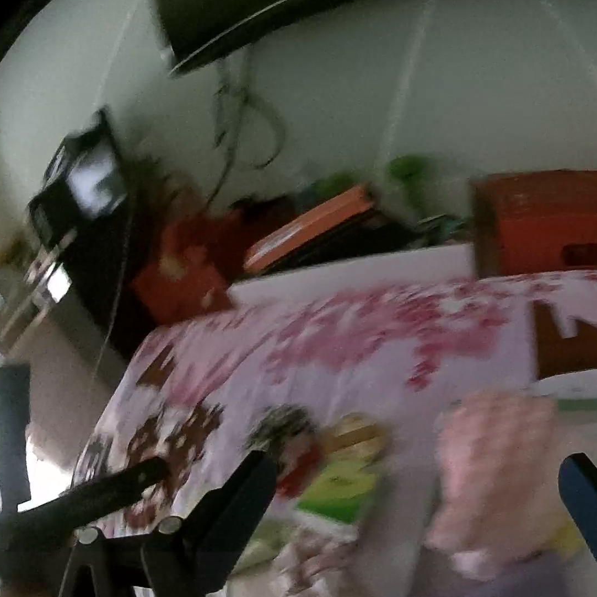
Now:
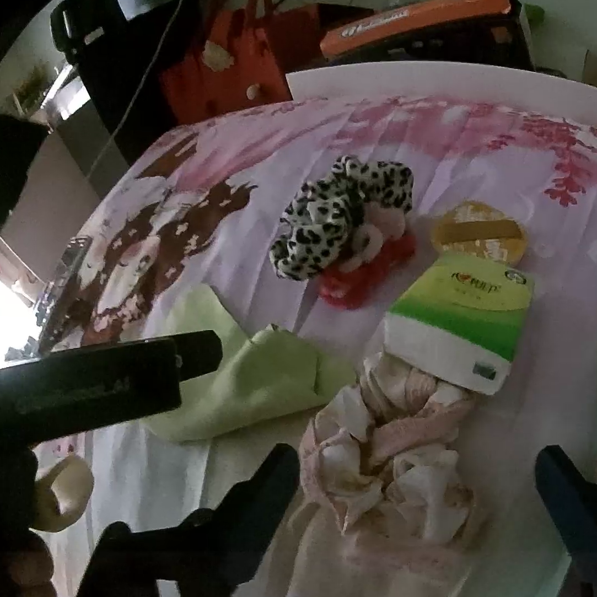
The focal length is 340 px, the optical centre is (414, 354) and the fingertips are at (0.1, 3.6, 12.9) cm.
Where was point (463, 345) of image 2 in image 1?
[329, 522]
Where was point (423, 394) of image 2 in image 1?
[321, 545]
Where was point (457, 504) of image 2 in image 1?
[344, 596]
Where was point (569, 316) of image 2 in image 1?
[413, 480]
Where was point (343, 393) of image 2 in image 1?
[286, 548]
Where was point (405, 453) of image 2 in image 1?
[317, 573]
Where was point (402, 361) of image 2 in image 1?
[309, 531]
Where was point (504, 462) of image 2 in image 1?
[375, 573]
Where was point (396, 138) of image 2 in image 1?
[309, 356]
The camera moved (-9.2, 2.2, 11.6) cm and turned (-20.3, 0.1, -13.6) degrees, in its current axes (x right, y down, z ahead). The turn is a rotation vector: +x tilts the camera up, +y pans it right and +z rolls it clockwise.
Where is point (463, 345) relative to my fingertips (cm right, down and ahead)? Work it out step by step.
Match in image 1: (329, 522)
Lens distortion: too large to triangulate
Depth by eye: about 11.5 cm
Right of the camera = (x - centre x) * depth / focal length = (463 - 414) * 11.5 / 340 = 1.7 cm
Down from the camera = (y - centre y) * depth / focal length = (345 - 354) * 11.5 / 340 = -0.3 cm
Offset = (right, down, depth) - fingertips = (1.7, -0.3, 11.5) - (0.1, 3.6, 12.9) = (1.6, -3.9, -1.4) cm
If I closed now, would that point be between the fingertips? no
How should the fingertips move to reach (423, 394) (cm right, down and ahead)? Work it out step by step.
Match in image 1: (321, 545)
Lens distortion: too large to triangulate
Depth by eye: about 12.7 cm
Right of the camera = (x - centre x) * depth / focal length = (423 - 414) * 12.7 / 340 = 0.3 cm
Down from the camera = (y - centre y) * depth / focal length = (394 - 354) * 12.7 / 340 = 1.5 cm
Offset = (right, down, depth) - fingertips = (0.3, 1.5, 12.7) - (0.1, 3.6, 12.9) = (0.2, -2.1, -0.2) cm
If I closed now, would that point be between the fingertips? no
